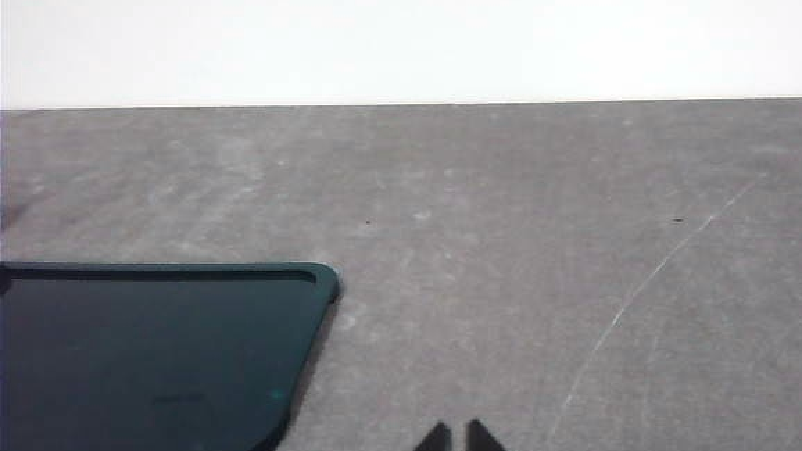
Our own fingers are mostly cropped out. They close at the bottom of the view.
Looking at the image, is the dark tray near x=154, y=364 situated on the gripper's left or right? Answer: That's left.
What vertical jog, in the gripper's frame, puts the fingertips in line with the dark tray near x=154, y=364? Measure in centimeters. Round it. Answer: It's 8 centimeters down.
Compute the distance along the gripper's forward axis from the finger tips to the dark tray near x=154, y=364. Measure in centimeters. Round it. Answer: Approx. 18 centimeters.
